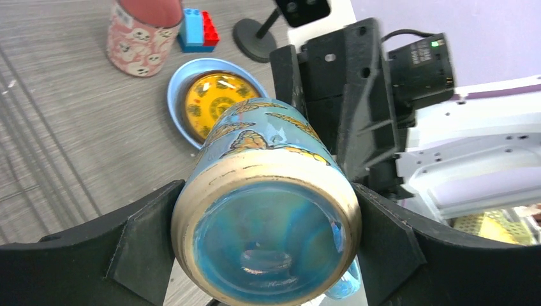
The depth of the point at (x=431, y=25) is 0.62 metres.
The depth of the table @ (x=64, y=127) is 0.36 metres.
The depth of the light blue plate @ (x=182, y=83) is 0.45 metres.
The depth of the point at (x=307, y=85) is 0.22 metres.
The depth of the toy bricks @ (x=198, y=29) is 0.49 metres.
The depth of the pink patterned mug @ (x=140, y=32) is 0.35 metres.
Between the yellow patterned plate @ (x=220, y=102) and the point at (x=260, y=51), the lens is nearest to the yellow patterned plate @ (x=220, y=102).
